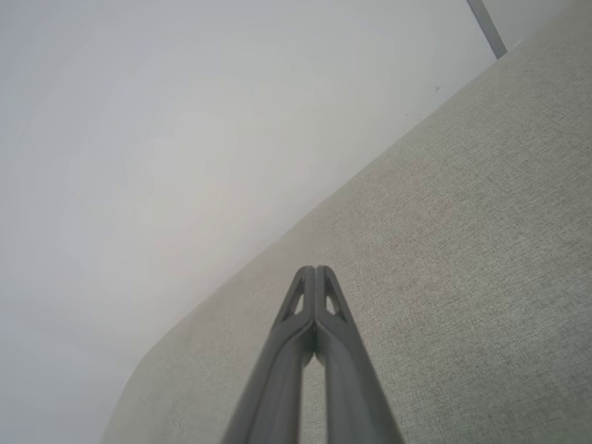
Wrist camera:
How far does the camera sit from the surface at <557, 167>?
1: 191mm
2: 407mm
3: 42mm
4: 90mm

1

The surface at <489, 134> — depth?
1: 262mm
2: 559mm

1

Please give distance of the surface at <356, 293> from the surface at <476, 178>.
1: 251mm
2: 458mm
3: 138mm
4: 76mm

3

